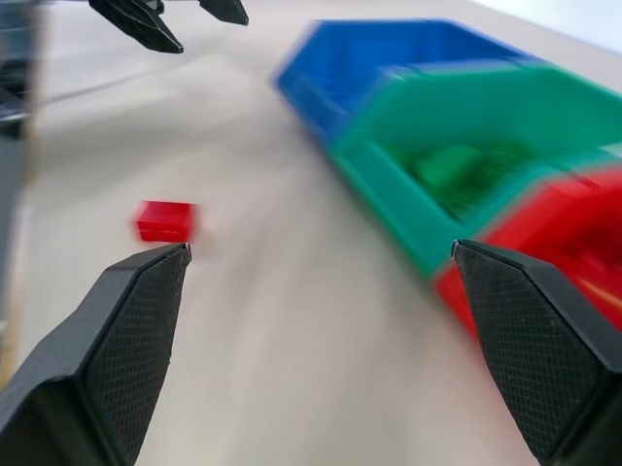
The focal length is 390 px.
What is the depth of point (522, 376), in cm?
7.3
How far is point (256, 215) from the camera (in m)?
0.256
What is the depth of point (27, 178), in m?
0.262
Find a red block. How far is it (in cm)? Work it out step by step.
Position in the image: (167, 222)
Edges: (135, 220), (194, 223)
Size in pixels = √((194 - 135)² + (223 - 220)²) = 59 px
True size ≈ 3.2 cm
Depth = focal length · true size / size in pixels = 390 · 3.2 / 59 = 21.2 cm
